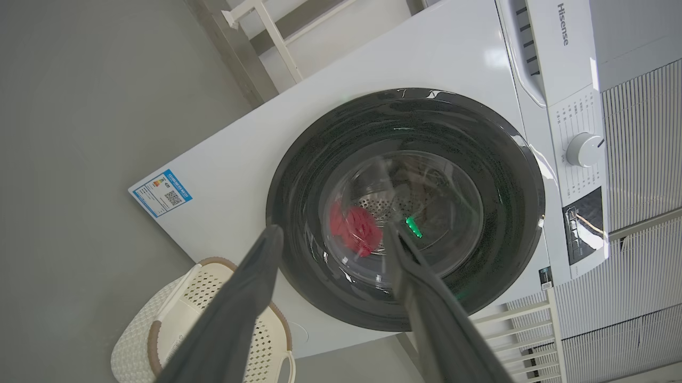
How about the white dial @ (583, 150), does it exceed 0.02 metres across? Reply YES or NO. YES
